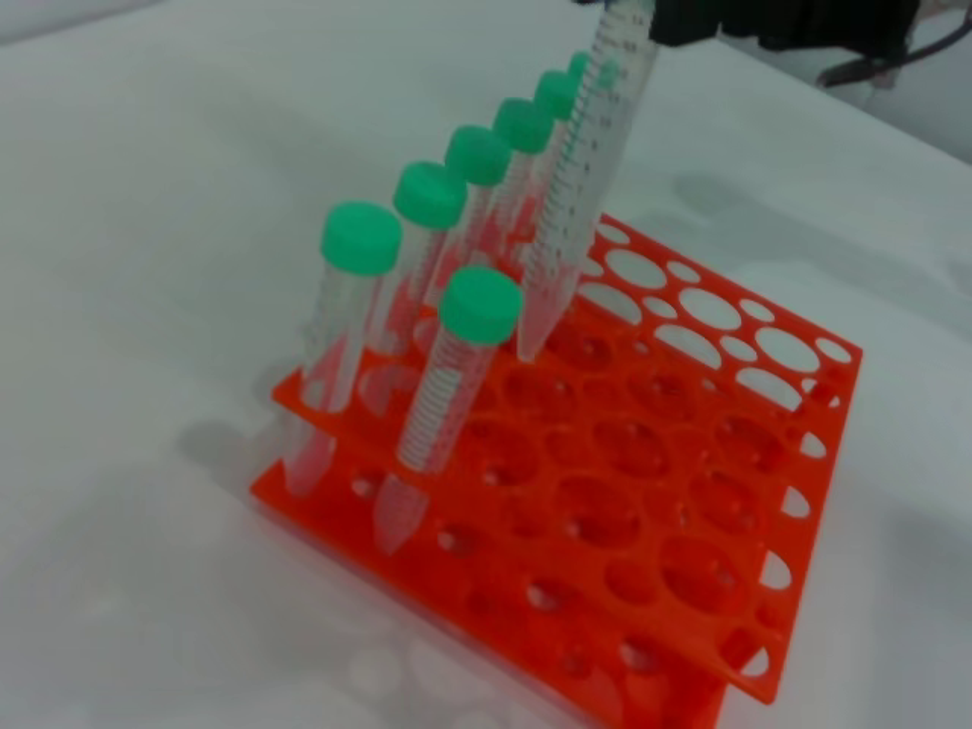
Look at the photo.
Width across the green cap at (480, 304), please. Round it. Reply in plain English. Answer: Somewhere near 2 centimeters.
